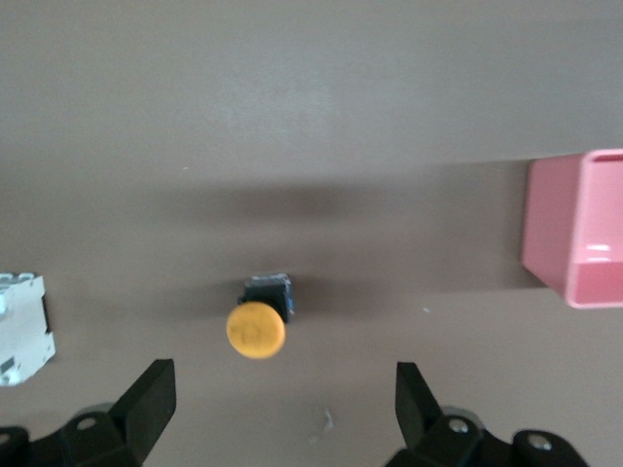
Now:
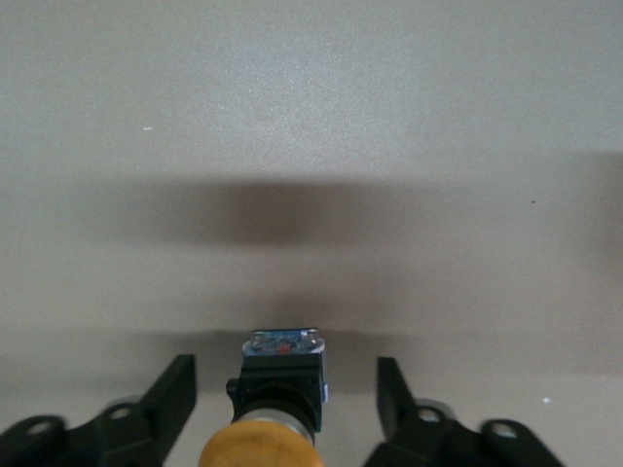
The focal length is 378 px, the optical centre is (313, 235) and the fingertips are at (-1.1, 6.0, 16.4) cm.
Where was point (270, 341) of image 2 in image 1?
[260, 281]
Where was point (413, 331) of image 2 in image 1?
[342, 273]
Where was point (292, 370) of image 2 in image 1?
[271, 290]
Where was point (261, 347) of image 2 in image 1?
[255, 284]
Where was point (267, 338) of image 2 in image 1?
[258, 279]
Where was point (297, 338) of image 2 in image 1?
[275, 278]
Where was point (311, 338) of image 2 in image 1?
[283, 278]
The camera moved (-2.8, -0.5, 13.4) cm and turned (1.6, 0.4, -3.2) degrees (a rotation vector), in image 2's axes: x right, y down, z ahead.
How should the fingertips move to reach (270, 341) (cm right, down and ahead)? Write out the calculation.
Same point in image 1: (260, 281)
Lens distortion: small
With the camera's turn undone = (260, 281) rotated by (-1.6, -0.4, 3.2) degrees = (254, 289)
Parallax in y = 289 - 341 = -52 px
Pixels from centre = 289 - 235 = 54 px
Depth = (focal length × move down - pixels from centre × move ahead) / parallax = (378 × (-0.5) - 54 × 13.4) / (-52) = (-189 - 723.6) / (-52) = -912.6 / (-52) = 17.6 cm
Right of the camera = (x - centre x) × depth / focal length = (270 - 313) × 17.6 / 378 = -2.0 cm
Down from the camera = (y - centre y) × depth / focal length = (341 - 235) × 17.6 / 378 = 4.9 cm
Offset = (right, down, depth) - fingertips = (-2.0, 4.9, 17.6) - (-1.1, 6.0, 16.4) = (-0.9, -1.1, 1.2) cm
If I closed now, would that point be between the fingertips? maybe
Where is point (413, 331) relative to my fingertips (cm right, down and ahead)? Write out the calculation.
Same point in image 1: (342, 273)
Lens distortion: small
With the camera's turn undone = (342, 273) rotated by (-1.6, -0.4, 3.2) degrees = (337, 285)
Parallax in x = 337 - 413 = -76 px
Pixels from centre = 337 - 313 = 24 px
Depth = (focal length × move right - pixels from centre × move ahead) / parallax = (378 × (-2.8) - 24 × 13.4) / (-76) = (-1058.4 - 321.6) / (-76) = -1380 / (-76) = 18.2 cm
Right of the camera = (x - centre x) × depth / focal length = (413 - 313) × 18.2 / 378 = 4.8 cm
Down from the camera = (y - centre y) × depth / focal length = (331 - 235) × 18.2 / 378 = 4.6 cm
Offset = (right, down, depth) - fingertips = (4.8, 4.6, 18.2) - (-1.1, 6.0, 16.4) = (5.9, -1.4, 1.8) cm
If I closed now, would that point be between the fingertips? no
